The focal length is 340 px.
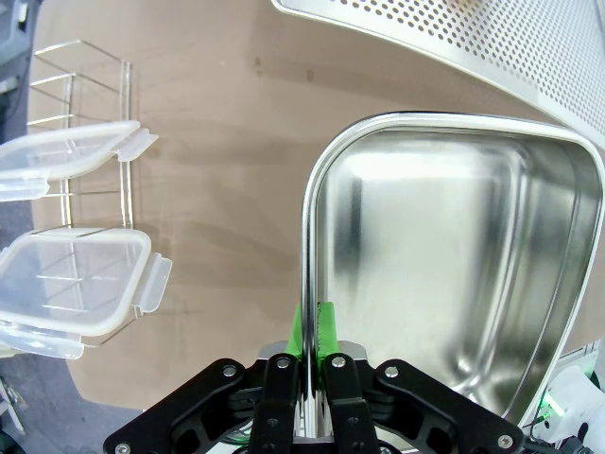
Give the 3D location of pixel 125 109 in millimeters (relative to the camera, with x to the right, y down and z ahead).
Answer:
(-205, -137, 342)

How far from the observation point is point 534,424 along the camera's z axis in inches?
21.90

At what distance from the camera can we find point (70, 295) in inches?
10.29

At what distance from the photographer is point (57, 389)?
1322mm

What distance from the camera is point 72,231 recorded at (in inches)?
13.57

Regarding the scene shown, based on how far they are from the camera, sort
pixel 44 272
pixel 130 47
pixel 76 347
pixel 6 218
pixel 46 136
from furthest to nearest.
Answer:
pixel 6 218 > pixel 130 47 > pixel 46 136 > pixel 44 272 > pixel 76 347

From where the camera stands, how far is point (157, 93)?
1.120ft

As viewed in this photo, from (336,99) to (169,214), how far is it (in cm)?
22.1

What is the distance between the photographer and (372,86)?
1.141ft

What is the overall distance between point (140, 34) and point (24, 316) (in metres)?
0.329

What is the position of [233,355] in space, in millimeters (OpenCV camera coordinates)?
(-84, 153, 391)

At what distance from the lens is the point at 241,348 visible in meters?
0.389

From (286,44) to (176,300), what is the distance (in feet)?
1.037

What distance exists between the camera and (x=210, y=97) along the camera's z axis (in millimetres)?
345

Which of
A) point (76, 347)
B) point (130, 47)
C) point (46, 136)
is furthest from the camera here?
point (130, 47)

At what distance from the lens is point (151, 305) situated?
0.833ft

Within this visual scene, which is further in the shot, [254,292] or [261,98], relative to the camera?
[254,292]

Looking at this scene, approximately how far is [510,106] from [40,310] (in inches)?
21.91

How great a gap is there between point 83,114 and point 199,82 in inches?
6.08

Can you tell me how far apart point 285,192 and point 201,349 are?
215mm

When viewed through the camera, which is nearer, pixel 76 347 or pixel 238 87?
pixel 76 347

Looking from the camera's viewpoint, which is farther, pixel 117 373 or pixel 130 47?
pixel 117 373

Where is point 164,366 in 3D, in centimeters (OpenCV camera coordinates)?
(-17.9, 17.7, 39.1)
